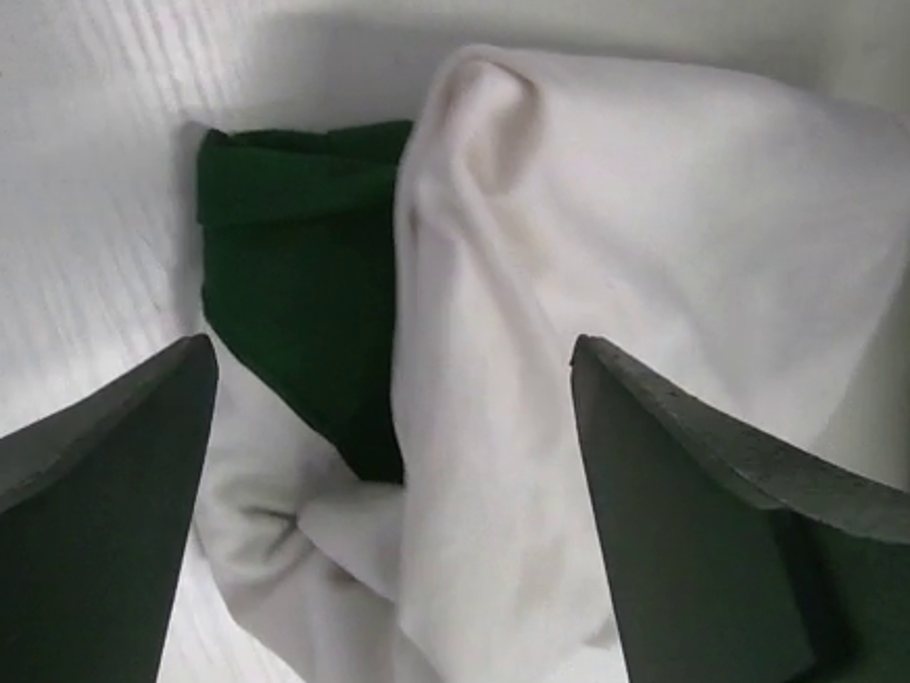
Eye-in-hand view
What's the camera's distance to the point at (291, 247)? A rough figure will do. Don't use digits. twenty-two centimetres
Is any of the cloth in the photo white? Yes, some of the cloth is white.
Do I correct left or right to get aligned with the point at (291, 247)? left
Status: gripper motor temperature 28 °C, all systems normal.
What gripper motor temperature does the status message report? The reported gripper motor temperature is 28 °C.
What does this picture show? A close-up view between two dark gripper fingers shows crumpled white and dark green fabric lying on a pale surface.
